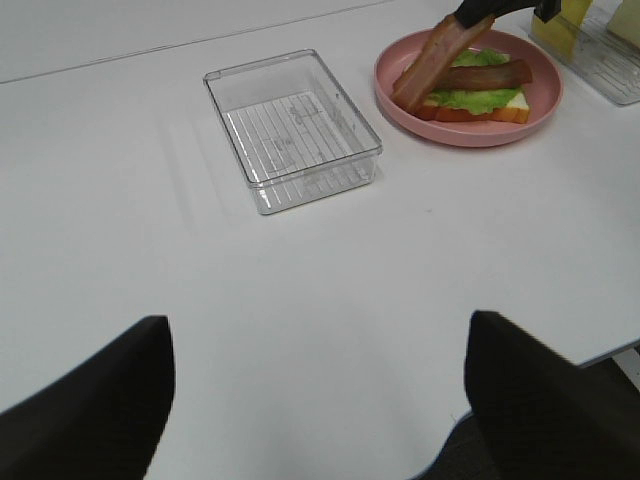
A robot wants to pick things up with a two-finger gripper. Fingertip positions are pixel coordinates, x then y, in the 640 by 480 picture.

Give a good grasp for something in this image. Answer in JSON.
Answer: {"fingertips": [[326, 130], [369, 116]]}

